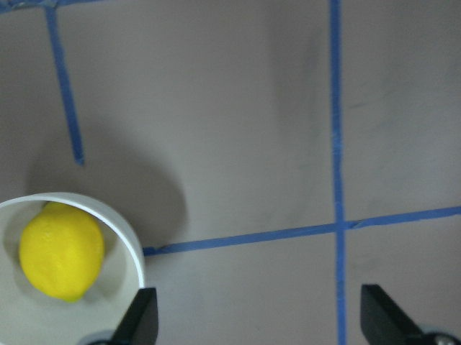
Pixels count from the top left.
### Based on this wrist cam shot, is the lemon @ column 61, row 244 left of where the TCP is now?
Yes

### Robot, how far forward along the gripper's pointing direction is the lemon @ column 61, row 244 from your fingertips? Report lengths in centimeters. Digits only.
11.4

